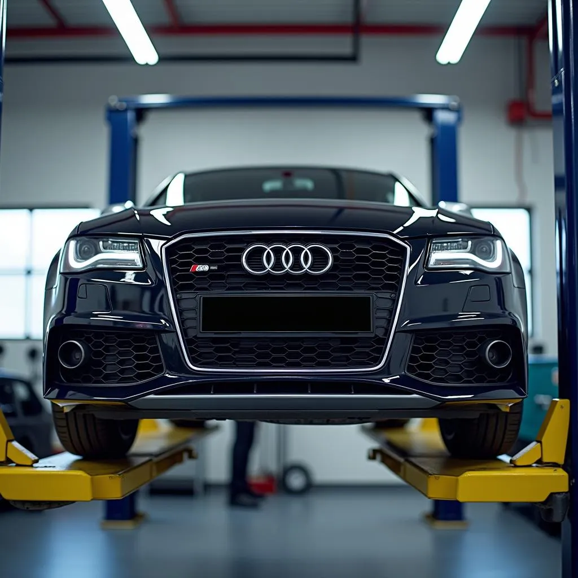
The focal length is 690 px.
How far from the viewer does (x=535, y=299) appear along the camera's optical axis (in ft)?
28.3

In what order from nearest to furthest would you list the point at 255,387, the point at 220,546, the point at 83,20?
the point at 255,387, the point at 220,546, the point at 83,20

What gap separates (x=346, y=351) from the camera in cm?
230

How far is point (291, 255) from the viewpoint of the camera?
2355mm

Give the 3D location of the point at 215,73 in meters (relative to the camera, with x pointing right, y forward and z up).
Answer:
(-0.95, 8.94, 2.79)

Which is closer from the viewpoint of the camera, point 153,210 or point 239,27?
point 153,210

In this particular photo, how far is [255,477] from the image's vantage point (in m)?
7.75

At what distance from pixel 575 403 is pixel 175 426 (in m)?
3.40

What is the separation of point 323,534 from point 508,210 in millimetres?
5214

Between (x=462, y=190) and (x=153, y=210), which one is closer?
(x=153, y=210)

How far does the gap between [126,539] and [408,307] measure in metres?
3.44

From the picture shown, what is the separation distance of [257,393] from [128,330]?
48 centimetres

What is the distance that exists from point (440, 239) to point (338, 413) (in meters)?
0.70

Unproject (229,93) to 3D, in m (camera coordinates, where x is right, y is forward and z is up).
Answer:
(-0.76, 8.84, 2.50)

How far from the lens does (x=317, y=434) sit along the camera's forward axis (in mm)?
8320

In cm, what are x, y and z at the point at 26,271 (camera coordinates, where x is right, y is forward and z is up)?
(-336, 881, 23)

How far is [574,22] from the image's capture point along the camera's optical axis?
2611mm

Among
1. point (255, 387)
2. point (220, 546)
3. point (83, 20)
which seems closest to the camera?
point (255, 387)

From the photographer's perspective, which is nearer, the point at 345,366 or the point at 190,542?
the point at 345,366

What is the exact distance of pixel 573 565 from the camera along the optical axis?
2498 mm

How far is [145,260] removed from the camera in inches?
93.0

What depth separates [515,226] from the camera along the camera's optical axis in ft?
28.9

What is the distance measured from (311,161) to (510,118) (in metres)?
2.63
